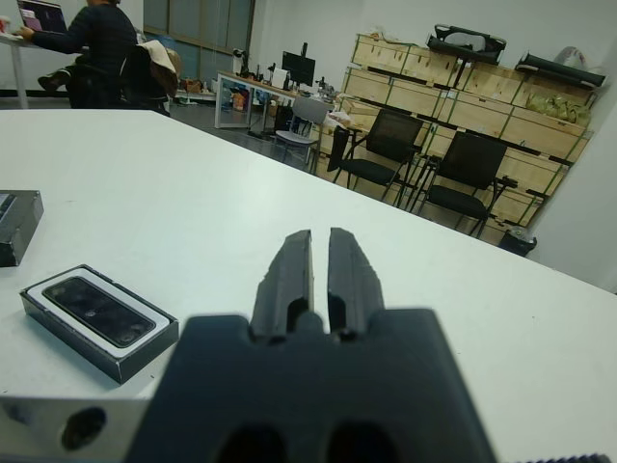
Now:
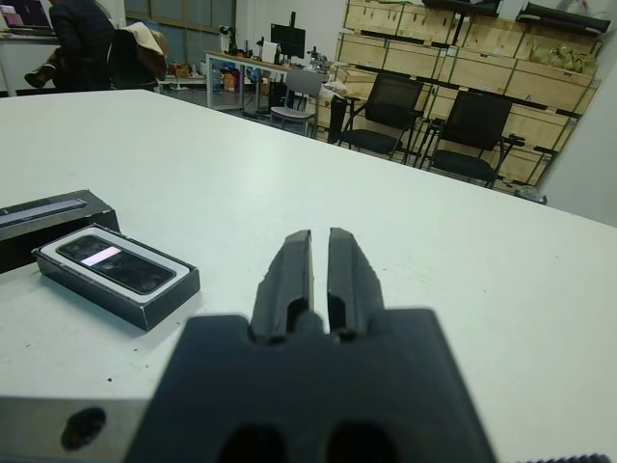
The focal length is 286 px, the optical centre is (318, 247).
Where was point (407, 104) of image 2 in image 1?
[406, 139]
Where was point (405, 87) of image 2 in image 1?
[406, 123]
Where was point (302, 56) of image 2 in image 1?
[310, 84]
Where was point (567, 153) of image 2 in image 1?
[558, 199]
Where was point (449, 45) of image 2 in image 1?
[450, 88]
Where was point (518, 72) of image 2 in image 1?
[514, 118]
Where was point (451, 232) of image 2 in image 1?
[433, 285]
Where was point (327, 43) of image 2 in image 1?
[335, 75]
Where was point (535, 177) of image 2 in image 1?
[526, 219]
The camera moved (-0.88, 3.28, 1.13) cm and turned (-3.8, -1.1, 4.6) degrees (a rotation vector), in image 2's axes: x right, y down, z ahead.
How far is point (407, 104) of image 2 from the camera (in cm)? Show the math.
In image 1: (406, 139)
Lens distortion: small
Without the rotation = (406, 139) rotated by (3.8, 1.1, -4.6) degrees = (405, 109)
Parallax in y = 109 - 104 = 5 px, too small to triangulate
Estimated depth ~ 236.3 cm
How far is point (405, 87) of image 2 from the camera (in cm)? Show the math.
In image 1: (406, 123)
Lens distortion: small
Without the rotation = (406, 123) rotated by (3.8, 1.1, -4.6) degrees = (404, 92)
Parallax in y = 92 - 87 = 5 px, too small to triangulate
Estimated depth ~ 235.6 cm
